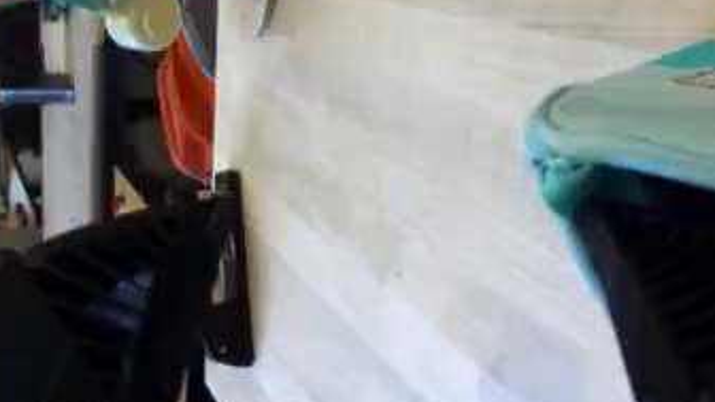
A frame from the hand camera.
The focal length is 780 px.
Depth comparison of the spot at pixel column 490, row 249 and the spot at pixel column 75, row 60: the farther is the spot at pixel column 75, row 60.
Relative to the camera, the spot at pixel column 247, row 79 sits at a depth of 70.4 centimetres.
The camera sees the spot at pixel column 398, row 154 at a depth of 47.7 centimetres.
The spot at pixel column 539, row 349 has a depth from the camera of 37.6 centimetres.
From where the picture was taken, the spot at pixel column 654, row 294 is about 14.2 centimetres away.
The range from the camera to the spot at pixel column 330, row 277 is 58.0 centimetres.
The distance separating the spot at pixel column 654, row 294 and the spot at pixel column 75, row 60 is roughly 229.8 centimetres.
